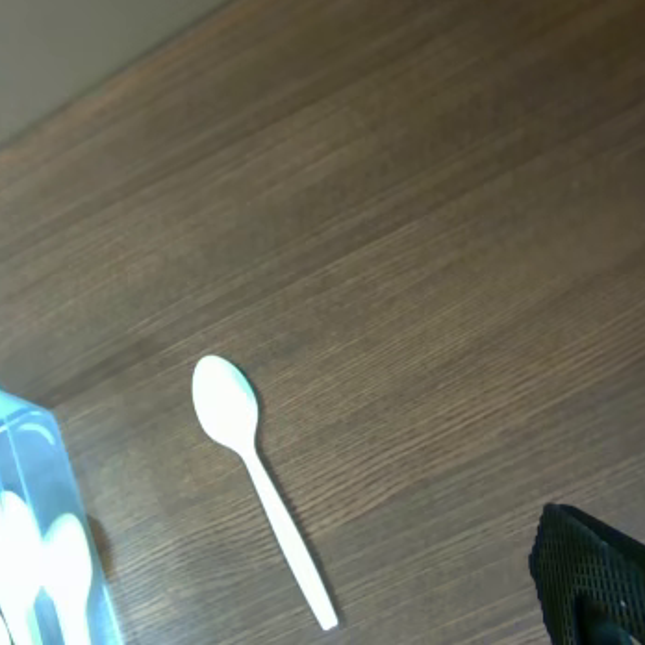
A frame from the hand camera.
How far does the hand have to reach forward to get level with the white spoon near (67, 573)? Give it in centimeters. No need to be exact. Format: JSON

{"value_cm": 18}

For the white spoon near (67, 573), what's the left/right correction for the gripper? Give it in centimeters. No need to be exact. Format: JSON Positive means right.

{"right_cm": -10}

